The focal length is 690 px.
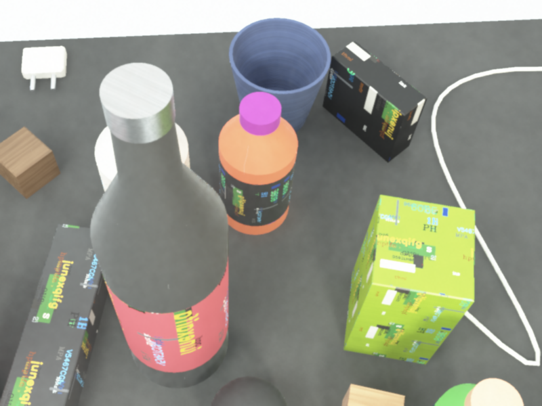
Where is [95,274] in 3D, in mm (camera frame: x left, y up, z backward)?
(134, -55, -530)

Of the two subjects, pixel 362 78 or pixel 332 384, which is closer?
pixel 332 384

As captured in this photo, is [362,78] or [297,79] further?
[297,79]

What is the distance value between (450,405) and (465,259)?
0.093 meters

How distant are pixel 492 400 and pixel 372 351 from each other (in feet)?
0.503

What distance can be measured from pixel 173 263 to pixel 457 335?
0.962 ft

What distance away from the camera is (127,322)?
0.432 meters

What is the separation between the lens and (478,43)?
72.8 cm

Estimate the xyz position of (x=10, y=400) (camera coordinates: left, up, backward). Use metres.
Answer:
(0.180, -0.136, -0.479)

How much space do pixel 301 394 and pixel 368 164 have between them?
0.224 meters

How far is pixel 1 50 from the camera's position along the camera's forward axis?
2.261 feet

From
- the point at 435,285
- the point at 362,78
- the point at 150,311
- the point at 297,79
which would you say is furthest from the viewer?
the point at 297,79

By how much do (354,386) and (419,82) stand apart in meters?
0.336

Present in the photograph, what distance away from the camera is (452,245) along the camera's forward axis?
456mm

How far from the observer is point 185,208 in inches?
13.66

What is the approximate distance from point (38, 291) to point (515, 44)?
533 millimetres

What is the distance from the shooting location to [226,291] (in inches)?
17.52

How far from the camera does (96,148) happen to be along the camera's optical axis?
506 millimetres

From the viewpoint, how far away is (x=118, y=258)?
0.361m

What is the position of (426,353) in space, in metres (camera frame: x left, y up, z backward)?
(-0.118, -0.114, -0.525)

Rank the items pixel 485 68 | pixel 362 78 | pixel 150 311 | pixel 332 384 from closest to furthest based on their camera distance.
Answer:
1. pixel 150 311
2. pixel 332 384
3. pixel 362 78
4. pixel 485 68

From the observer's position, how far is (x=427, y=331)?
0.490 metres

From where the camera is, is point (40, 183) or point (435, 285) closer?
point (435, 285)
